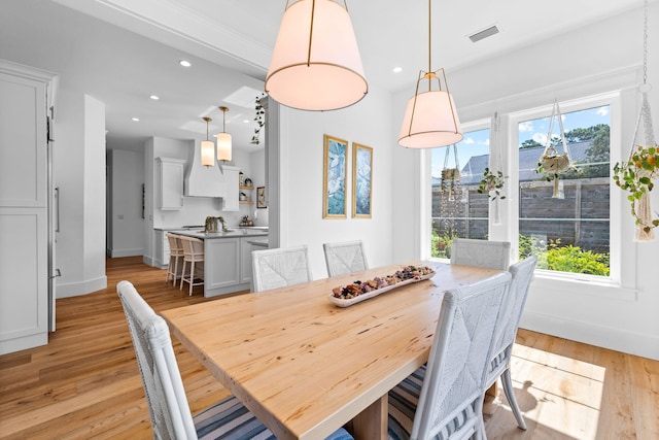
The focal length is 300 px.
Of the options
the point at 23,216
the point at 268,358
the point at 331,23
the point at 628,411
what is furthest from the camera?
the point at 23,216

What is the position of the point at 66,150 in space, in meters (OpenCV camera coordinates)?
(-3.60, -0.95, 4.11)

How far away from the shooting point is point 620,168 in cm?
225

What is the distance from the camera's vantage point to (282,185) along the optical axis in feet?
9.52

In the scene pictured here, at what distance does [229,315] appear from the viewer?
4.08ft

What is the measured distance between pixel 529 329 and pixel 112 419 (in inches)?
134

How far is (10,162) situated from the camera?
8.08 ft

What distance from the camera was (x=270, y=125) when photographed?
2953 millimetres

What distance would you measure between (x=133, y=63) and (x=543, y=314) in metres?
5.04

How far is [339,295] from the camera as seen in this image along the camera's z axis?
1.40 m

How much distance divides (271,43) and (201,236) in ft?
8.83

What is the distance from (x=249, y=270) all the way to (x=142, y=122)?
3450mm

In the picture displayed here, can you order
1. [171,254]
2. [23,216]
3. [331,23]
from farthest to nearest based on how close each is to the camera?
[171,254]
[23,216]
[331,23]

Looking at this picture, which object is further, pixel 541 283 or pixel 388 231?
pixel 388 231

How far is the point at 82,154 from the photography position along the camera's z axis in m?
4.19

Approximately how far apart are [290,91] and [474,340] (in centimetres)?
125

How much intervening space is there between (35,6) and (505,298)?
12.6 ft

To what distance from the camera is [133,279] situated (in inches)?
199

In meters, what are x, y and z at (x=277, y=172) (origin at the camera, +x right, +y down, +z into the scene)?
(-0.50, -0.46, 2.89)

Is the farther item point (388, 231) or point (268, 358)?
point (388, 231)

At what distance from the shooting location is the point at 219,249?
425 centimetres

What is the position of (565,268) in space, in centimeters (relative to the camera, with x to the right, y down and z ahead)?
(226, 46, 287)

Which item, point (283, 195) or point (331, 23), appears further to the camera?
point (283, 195)
